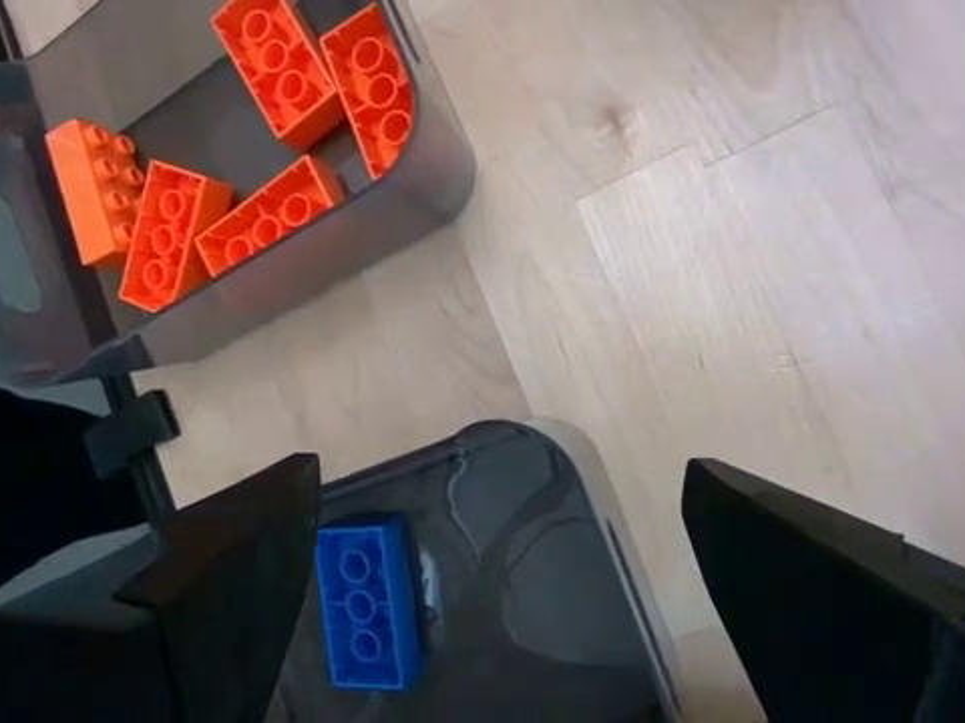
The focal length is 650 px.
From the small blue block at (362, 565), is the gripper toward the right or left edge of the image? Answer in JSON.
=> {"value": "right"}
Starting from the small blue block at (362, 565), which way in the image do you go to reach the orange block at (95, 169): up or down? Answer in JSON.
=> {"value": "up"}
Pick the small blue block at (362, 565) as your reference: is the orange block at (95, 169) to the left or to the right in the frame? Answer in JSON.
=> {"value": "left"}
